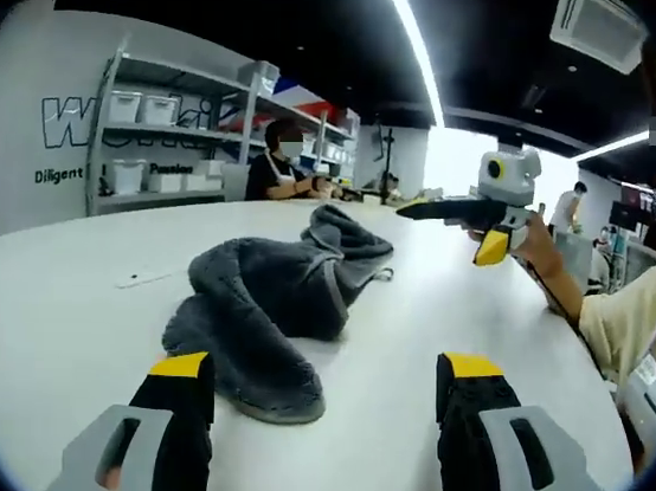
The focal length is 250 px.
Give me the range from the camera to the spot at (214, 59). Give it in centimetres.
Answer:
219.4 centimetres
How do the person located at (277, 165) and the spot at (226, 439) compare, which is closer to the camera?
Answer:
The spot at (226, 439)
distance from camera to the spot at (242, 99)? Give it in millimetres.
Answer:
2520 millimetres
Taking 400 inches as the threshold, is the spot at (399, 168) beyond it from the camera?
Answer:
Nope
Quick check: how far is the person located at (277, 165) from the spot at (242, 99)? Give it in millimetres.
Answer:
1717 millimetres
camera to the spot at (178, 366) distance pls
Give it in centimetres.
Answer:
8.2 centimetres
